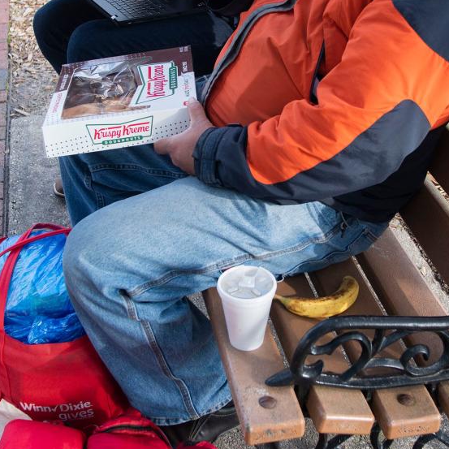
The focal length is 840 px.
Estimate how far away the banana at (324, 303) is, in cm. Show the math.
Edges: (275, 302), (357, 281)
True size ≈ 20.7 cm
Size in pixels = sqrt((357 - 275)^2 + (302 - 281)^2) = 85 px
Distance from the camera = focal length * true size / size in pixels = 840 * 20.7 / 85 = 204.6 cm
